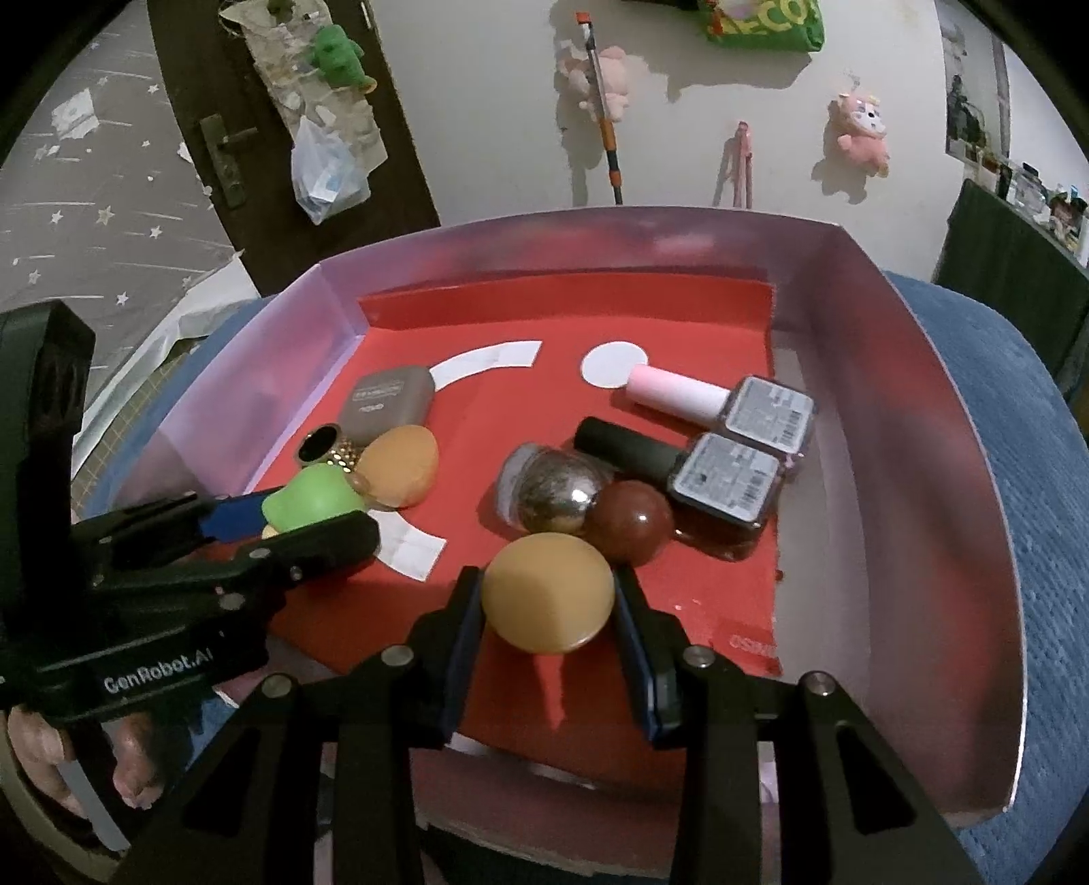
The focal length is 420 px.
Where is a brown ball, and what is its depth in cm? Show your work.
Position in the image: (630, 521)
Opposite edges: (598, 496), (662, 550)
Apparent size = √((662 − 598)² + (550 − 496)²) = 84 px
Actual size ≈ 2.5 cm
Depth = focal length × actual size ÷ apparent size = 420 × 2.5 ÷ 84 = 12.5 cm
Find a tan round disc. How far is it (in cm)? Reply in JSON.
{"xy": [548, 591], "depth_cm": 11.1}
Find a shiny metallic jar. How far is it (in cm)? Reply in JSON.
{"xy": [556, 496], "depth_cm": 12.9}
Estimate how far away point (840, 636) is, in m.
0.10
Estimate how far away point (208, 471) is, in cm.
17.8
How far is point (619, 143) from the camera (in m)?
0.93
